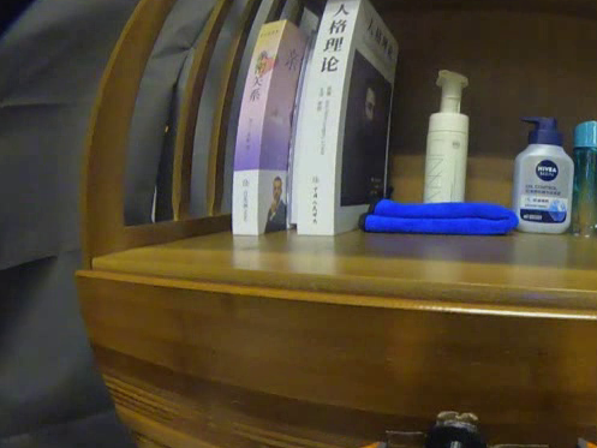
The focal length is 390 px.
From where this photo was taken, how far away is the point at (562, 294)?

0.126 meters.

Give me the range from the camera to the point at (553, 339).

0.121 meters.

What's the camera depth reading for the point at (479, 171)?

0.452 meters.

